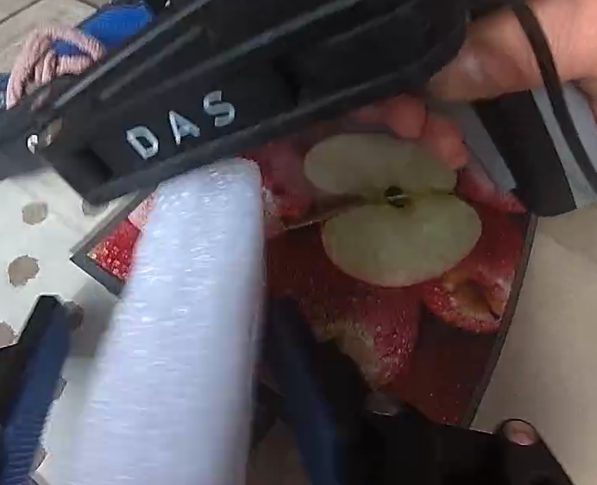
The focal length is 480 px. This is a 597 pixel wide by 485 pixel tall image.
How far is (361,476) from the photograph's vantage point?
0.247 feet

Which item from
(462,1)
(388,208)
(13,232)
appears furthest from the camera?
(388,208)

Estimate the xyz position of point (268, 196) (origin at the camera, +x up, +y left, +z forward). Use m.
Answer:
(0.014, 0.009, 0.152)

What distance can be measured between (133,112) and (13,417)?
0.184 ft

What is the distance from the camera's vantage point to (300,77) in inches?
2.86

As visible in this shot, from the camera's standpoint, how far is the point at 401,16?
0.065 metres

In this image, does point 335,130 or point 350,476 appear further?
point 335,130

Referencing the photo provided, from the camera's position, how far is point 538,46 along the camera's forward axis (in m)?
0.083

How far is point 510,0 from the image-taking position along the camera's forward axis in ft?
0.246

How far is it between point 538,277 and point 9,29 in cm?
25.0

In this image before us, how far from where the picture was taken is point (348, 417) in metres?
0.081

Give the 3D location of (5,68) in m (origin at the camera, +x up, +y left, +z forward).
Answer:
(0.074, 0.122, 0.169)

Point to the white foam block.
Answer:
(164, 388)

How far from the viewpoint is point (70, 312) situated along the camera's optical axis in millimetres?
119

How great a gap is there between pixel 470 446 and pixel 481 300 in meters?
0.072

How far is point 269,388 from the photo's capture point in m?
0.122

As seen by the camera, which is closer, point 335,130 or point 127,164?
point 127,164

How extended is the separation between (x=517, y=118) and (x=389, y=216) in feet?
0.171
